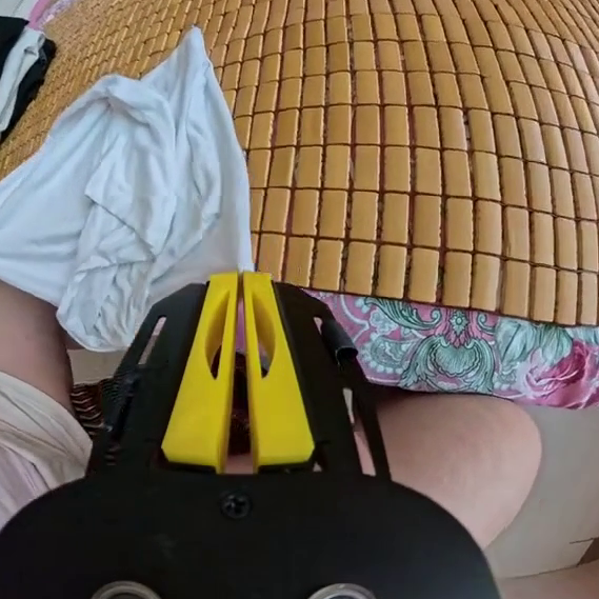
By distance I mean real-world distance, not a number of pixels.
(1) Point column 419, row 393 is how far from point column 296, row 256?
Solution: approx. 6.7 inches
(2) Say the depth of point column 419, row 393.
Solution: approx. 10.3 inches
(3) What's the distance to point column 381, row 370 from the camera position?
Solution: approx. 10.0 inches
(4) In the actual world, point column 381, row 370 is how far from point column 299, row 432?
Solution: approx. 8.0 inches
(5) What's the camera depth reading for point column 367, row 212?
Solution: approx. 9.0 inches
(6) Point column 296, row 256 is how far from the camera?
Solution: approx. 9.6 inches
